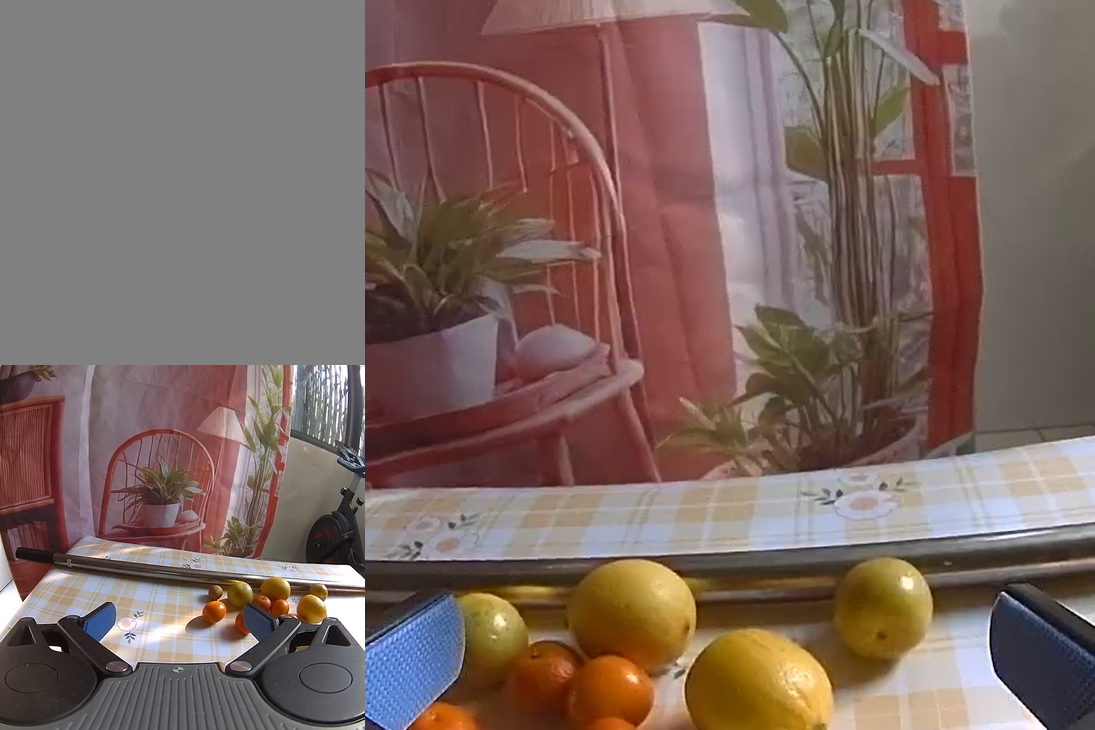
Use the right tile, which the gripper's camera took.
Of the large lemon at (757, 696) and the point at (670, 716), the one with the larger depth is the point at (670, 716).
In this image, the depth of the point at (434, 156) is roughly 69.6cm.
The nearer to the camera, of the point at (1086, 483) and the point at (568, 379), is the point at (1086, 483).
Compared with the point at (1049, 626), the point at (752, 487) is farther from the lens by 42.9cm.
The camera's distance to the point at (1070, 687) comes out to 9.6cm.
